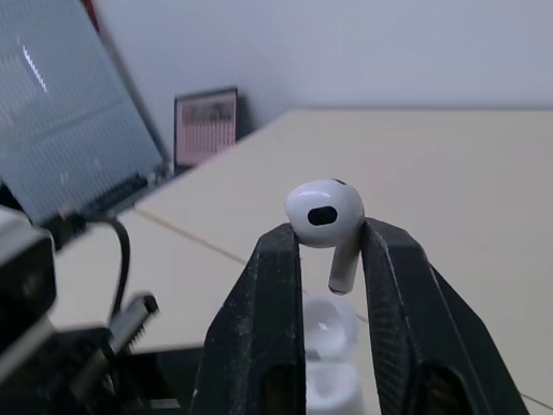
The 3D distance between the spot at 348,233 and the spot at 46,396 comes to 12.9 cm.
Along the camera's viewing axis, the spot at 348,233 is 9.7 cm out.
The 3D distance between the earbud near 325,216 and the spot at 478,362 comes to 4.5 cm.
The camera sees the earbud near 325,216 at a depth of 9.5 cm.
The range from the camera to the spot at 288,229 is 9.5 cm.
